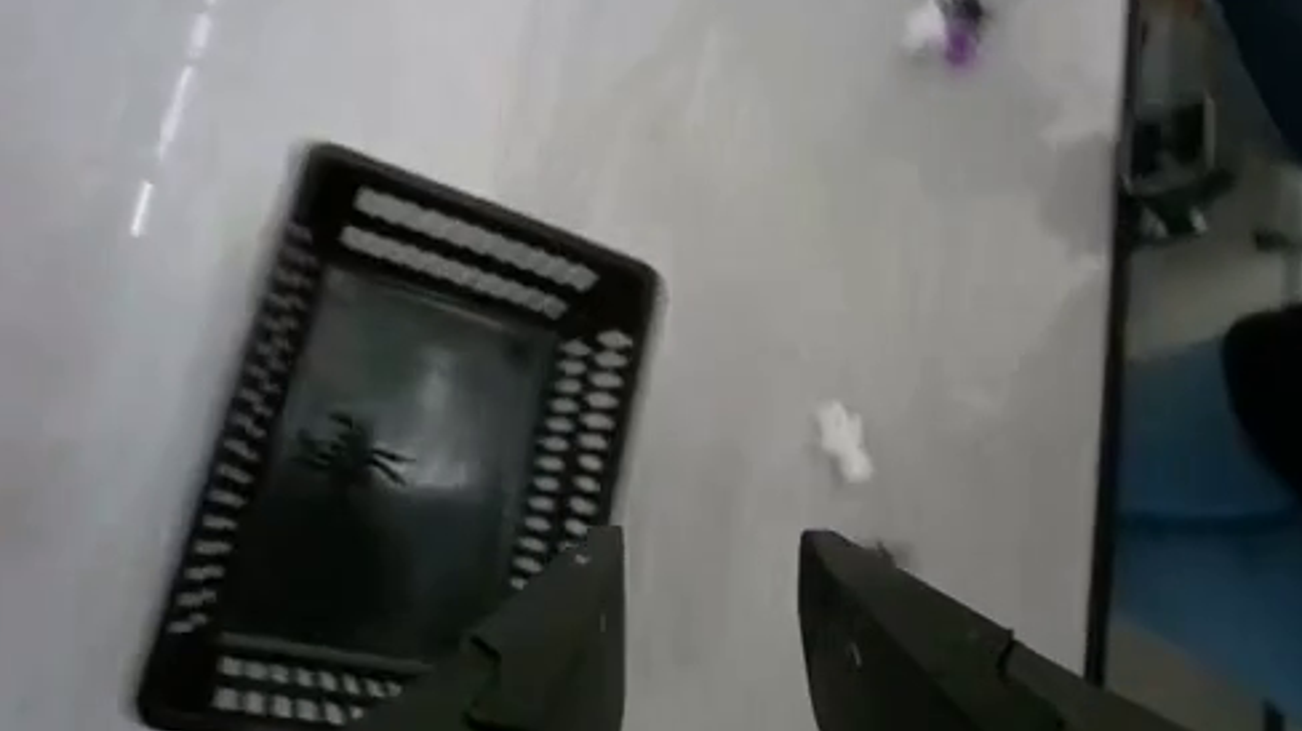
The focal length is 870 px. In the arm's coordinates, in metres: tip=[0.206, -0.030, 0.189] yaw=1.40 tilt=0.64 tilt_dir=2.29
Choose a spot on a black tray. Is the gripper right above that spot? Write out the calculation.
Black tray: at (412, 465)
Where the gripper would land: (417, 551)
Error right in the picture ≈ -0.003 m
Error up in the picture ≈ 0.028 m
Picture right, in the arm's axes = (cos(yaw), sin(yaw)) = (cos(1.40), sin(1.40)) = (0.170, 0.985)
Picture up, in the arm's axes = (-sin(yaw), cos(yaw)) = (-0.985, 0.170)
Move = error right * picture right + error up * picture up = -0.003 * (0.170, 0.985) + 0.028 * (-0.985, 0.170) = (-0.028, 0.002) m
Target = tip + move = (0.206, -0.030) + (-0.028, 0.002) = (0.178, -0.028) m
Length of the move = sqrt((-0.028)^2 + 0.002^2) = 0.028 m
Lined up (within 0.02 m)? 0.028 >= 0.02, so no
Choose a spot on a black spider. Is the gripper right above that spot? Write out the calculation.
Black spider: at (342, 452)
Where the gripper would land: (417, 551)
Error right in the picture ≈ -0.025 m
Error up in the picture ≈ 0.031 m
Picture right, in the arm's axes = (cos(yaw), sin(yaw)) = (cos(1.40), sin(1.40)) = (0.170, 0.985)
Picture up, in the arm's axes = (-sin(yaw), cos(yaw)) = (-0.985, 0.170)
Move = error right * picture right + error up * picture up = -0.025 * (0.170, 0.985) + 0.031 * (-0.985, 0.170) = (-0.035, -0.019) m
Target = tip + move = (0.206, -0.030) + (-0.035, -0.019) = (0.171, -0.049) m
Length of the move = sqrt((-0.035)^2 + (-0.019)^2) = 0.040 m
Lined up (within 0.02 m)? 0.040 >= 0.02, so no
